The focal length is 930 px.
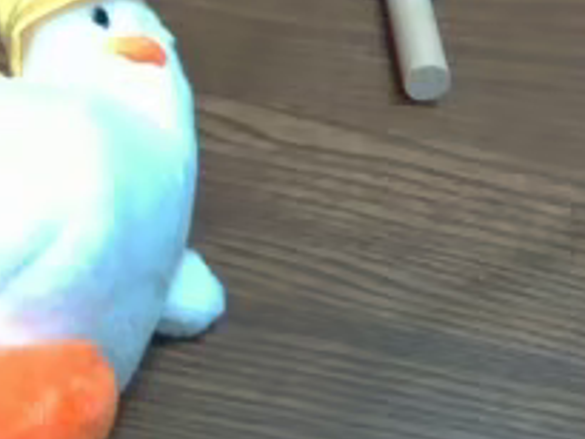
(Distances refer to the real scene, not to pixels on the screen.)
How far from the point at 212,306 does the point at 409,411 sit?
5.7 cm

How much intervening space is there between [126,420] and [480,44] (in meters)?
0.181

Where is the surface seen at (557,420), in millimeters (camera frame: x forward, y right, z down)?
(234, 69, 52)

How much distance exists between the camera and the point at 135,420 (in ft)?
0.744

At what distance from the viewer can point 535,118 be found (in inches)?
11.91

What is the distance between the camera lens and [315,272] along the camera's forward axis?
0.258 meters

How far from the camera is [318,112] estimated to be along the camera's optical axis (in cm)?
29.6

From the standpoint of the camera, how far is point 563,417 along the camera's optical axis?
23.5cm

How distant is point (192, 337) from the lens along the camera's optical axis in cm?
24.2

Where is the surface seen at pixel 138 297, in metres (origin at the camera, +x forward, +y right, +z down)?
(0.195, -0.031, 0.016)

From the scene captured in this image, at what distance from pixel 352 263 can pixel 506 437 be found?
64 mm

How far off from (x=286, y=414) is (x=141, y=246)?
64 millimetres

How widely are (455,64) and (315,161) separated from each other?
69mm

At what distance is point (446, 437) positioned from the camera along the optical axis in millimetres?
229

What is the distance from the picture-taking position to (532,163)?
0.952ft

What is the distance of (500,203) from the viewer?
0.279 metres

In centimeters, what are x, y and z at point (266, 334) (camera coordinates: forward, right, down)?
(24.4, -0.6, 3.0)
